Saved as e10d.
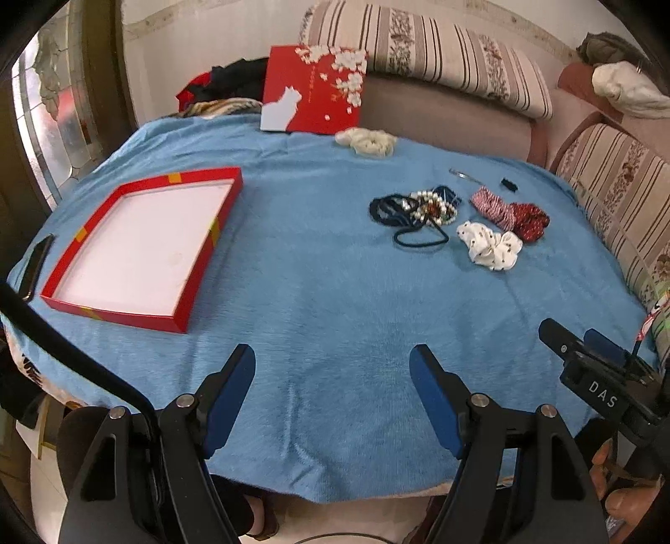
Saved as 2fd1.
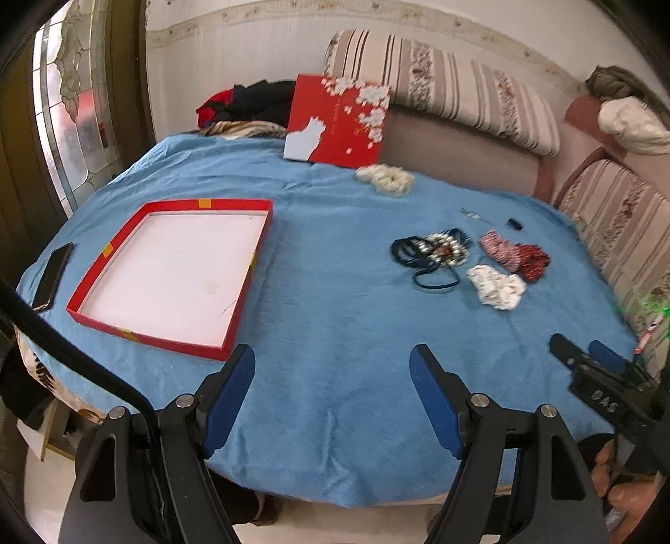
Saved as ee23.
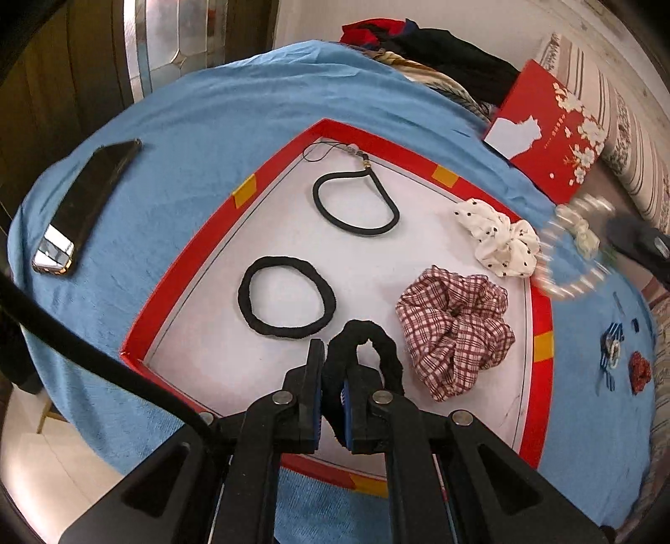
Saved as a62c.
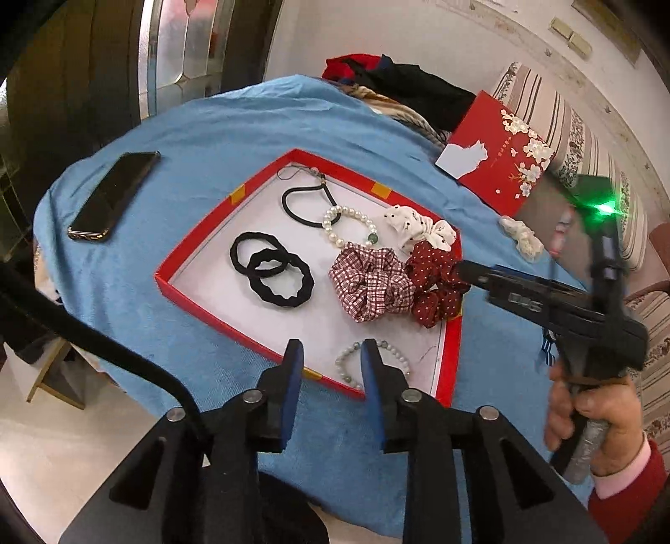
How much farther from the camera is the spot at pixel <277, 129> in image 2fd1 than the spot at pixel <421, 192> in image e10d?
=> 28.2cm.
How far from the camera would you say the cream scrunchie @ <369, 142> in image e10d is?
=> About 45.2cm.
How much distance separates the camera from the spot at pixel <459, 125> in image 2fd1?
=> About 55.7cm.
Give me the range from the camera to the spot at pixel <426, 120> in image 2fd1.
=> About 56.8cm.
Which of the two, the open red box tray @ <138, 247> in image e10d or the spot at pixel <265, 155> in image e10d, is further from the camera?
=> The spot at pixel <265, 155> in image e10d.
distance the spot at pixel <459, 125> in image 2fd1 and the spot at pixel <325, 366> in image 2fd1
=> About 69.9cm.
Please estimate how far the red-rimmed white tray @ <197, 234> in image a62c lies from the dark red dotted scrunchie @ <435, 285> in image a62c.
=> About 23.0cm.
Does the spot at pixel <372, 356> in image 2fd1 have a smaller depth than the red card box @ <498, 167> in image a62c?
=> Yes.
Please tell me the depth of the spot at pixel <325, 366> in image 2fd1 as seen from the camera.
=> About 24.4cm.
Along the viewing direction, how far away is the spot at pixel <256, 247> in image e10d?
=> About 28.2cm.
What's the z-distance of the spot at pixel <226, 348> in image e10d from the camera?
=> About 20.0cm.
